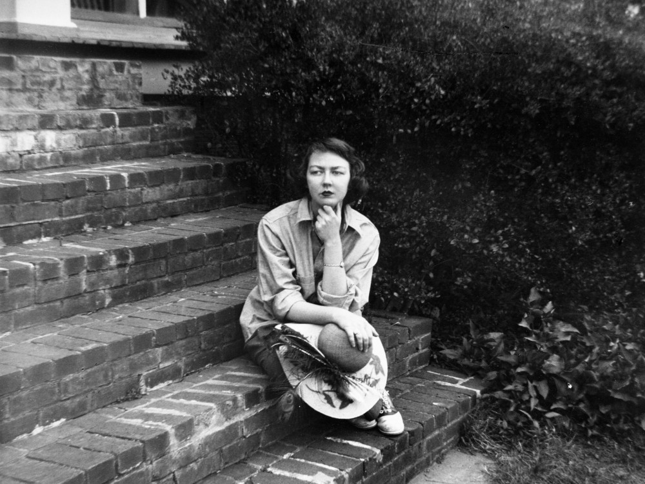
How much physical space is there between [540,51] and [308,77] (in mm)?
1353

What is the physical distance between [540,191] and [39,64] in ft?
10.6

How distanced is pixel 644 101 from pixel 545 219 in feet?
2.80

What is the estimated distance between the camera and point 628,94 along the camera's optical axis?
13.3ft

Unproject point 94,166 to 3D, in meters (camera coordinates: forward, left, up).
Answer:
(4.41, 1.37, 0.45)

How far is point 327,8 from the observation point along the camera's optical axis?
4.48 meters

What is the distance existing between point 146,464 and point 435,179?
260 cm

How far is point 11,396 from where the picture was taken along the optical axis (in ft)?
8.66

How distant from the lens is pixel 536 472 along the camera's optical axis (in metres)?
3.55

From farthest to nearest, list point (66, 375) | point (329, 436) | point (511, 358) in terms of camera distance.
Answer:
point (511, 358) → point (329, 436) → point (66, 375)

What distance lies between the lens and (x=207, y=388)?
318 cm

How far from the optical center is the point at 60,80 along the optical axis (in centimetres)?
471

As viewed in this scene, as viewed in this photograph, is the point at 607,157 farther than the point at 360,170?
Yes

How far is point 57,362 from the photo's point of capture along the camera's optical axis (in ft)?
9.16

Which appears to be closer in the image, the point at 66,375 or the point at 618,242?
the point at 66,375

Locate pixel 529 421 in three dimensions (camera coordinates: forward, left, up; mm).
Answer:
(3994, -1133, -978)

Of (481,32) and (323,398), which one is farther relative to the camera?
(481,32)

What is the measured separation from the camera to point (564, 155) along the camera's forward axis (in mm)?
4297

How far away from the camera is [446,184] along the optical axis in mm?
4512

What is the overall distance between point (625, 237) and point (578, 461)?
1.44 metres

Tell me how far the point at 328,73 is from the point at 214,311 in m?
1.69

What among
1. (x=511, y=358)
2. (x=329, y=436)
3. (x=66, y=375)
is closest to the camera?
(x=66, y=375)

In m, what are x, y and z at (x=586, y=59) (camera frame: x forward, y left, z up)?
(4.10, -1.48, 1.03)
